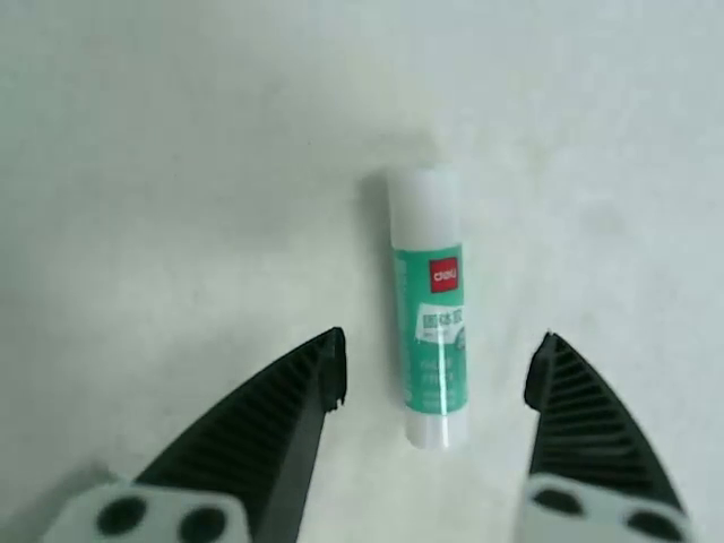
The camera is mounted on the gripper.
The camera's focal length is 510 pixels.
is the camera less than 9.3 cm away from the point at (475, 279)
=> No.
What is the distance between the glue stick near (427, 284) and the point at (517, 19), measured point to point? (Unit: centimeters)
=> Around 8.0 cm.
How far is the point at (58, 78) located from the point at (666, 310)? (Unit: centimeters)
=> Around 20.0 cm.
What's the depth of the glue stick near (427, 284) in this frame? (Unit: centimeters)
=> Around 15.5 cm.
